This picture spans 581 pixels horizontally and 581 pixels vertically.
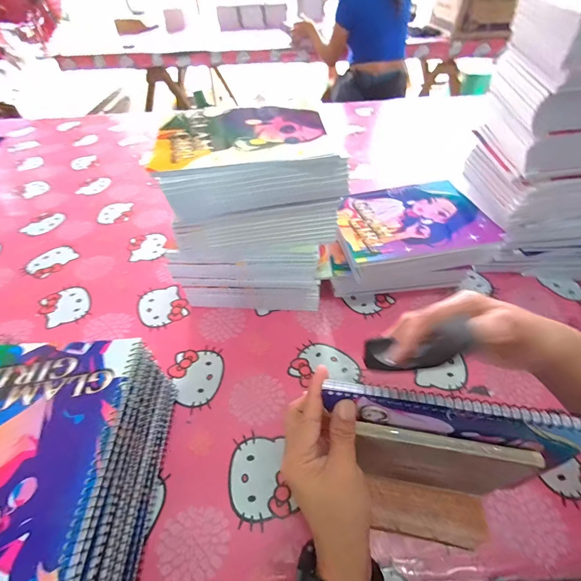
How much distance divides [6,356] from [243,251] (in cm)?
26.4

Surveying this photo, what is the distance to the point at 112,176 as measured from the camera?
78.9cm

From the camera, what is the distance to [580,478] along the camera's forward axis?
0.327 meters

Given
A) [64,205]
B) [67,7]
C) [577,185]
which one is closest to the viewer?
[577,185]

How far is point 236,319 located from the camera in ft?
1.574

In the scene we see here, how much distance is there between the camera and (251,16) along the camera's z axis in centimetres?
215.0

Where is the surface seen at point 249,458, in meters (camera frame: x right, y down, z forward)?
(-0.046, 0.186, 0.352)

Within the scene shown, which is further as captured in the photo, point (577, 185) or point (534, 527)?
point (577, 185)

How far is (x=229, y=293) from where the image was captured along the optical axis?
47.2 centimetres

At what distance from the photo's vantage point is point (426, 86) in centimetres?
202.0

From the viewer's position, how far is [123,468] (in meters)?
0.276

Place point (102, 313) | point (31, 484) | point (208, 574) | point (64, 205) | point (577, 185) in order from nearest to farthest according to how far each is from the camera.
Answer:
1. point (31, 484)
2. point (208, 574)
3. point (577, 185)
4. point (102, 313)
5. point (64, 205)

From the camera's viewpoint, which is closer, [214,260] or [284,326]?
[214,260]

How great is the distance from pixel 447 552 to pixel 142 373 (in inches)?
13.04

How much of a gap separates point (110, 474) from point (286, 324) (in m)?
0.273

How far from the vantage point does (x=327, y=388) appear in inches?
9.66

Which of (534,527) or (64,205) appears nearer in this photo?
(534,527)

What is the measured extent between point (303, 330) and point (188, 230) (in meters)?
0.208

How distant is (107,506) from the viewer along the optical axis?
25.0 centimetres

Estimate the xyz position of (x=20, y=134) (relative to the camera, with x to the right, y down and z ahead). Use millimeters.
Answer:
(-842, -487, 999)

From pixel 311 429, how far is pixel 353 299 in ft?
0.936

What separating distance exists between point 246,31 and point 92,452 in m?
2.683

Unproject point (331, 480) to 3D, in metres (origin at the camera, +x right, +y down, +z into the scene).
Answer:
(0.030, 0.138, 0.231)
